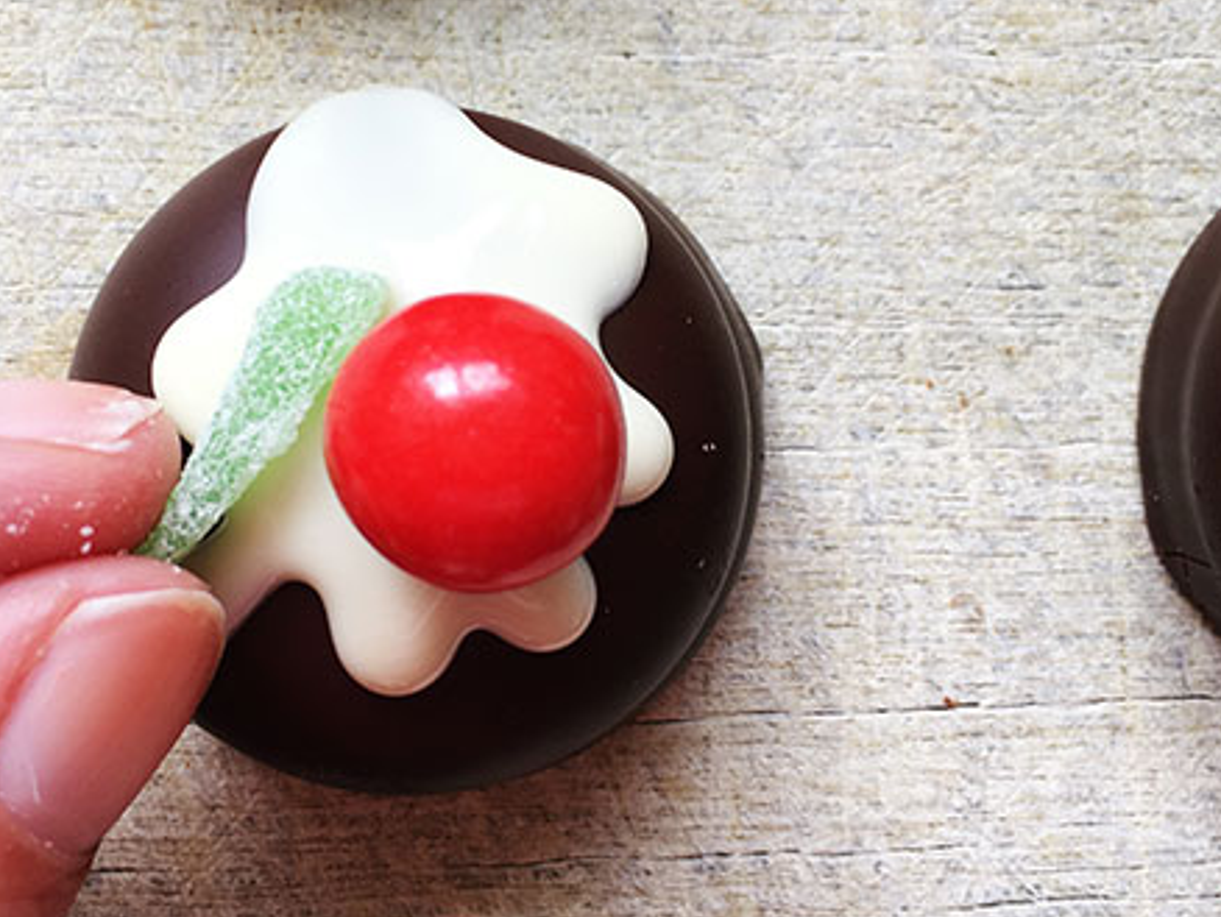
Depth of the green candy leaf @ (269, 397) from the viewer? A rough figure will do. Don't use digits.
eight inches
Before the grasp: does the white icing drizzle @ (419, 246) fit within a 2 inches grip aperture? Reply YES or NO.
YES
